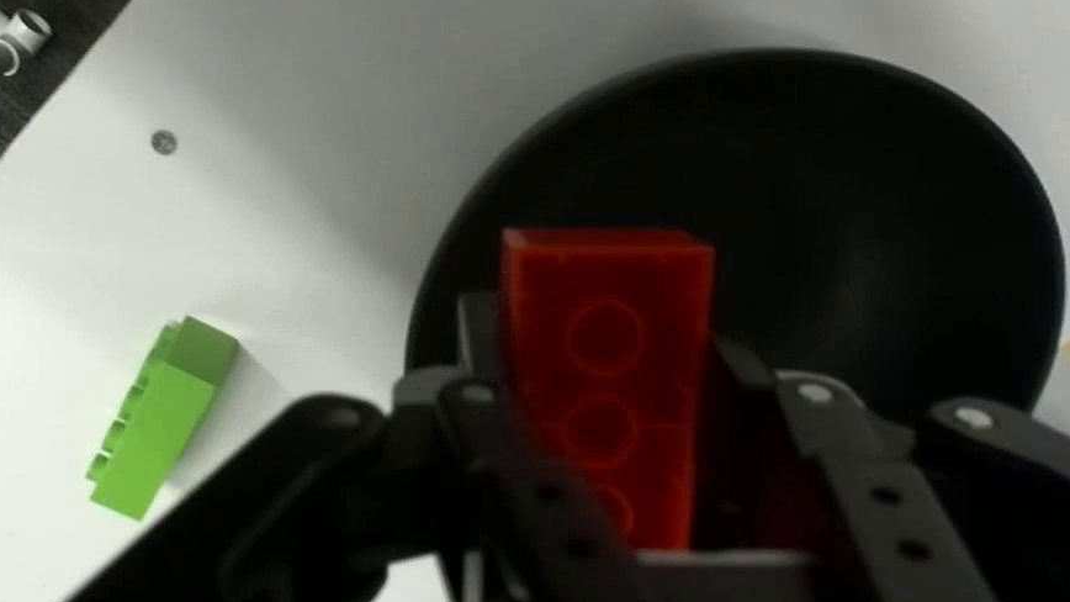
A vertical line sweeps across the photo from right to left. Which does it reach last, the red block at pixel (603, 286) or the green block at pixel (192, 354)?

the green block

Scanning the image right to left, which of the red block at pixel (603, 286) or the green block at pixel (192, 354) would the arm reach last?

the green block

